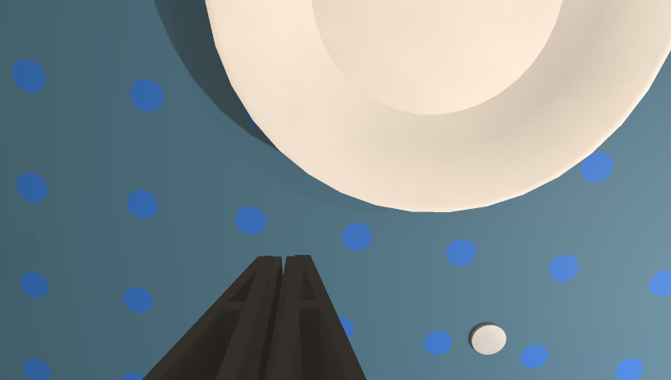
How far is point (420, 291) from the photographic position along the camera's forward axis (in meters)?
0.271

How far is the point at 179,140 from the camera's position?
0.808ft

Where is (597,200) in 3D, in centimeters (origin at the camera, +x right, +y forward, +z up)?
(13.8, 25.4, -0.6)

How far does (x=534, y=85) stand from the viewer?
0.230m

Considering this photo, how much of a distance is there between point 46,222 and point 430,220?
0.679ft

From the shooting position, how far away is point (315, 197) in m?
0.255

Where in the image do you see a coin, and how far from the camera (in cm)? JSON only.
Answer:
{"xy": [488, 339], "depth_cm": 27.7}

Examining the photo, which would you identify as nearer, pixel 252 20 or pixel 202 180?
pixel 252 20

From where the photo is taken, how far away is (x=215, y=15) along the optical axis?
205mm

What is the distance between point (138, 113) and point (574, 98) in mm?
211

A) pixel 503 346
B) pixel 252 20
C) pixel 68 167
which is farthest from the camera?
pixel 503 346

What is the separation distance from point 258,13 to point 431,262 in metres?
0.156

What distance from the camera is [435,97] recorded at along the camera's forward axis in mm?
235

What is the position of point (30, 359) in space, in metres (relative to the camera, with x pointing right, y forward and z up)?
(-0.181, 0.286, -0.101)

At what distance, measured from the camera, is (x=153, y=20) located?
9.02 inches

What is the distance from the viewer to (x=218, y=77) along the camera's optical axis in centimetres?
23.7

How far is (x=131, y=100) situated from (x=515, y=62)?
189 millimetres

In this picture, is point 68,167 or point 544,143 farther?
point 68,167
